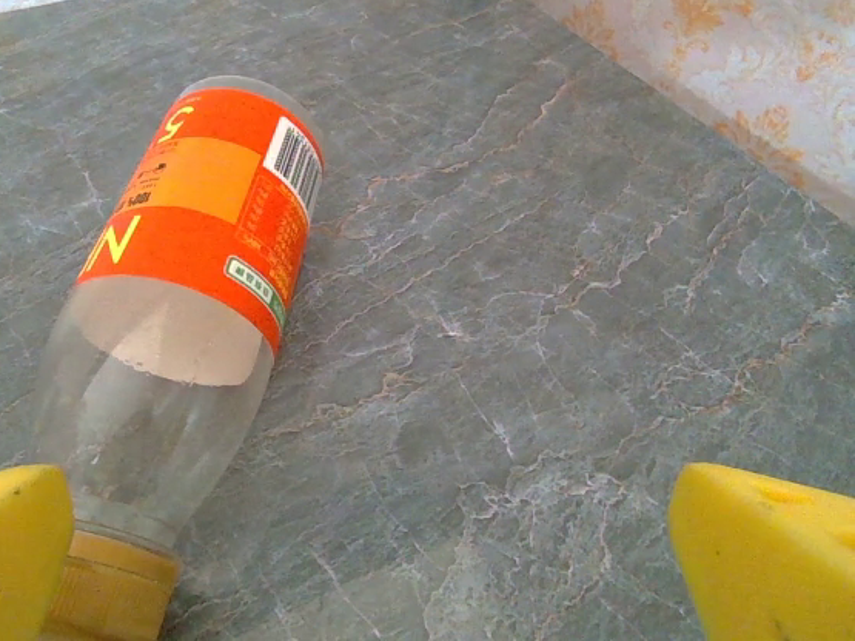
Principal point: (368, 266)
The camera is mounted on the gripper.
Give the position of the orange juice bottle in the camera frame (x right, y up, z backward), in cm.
(-4.8, -1.8, -14.3)

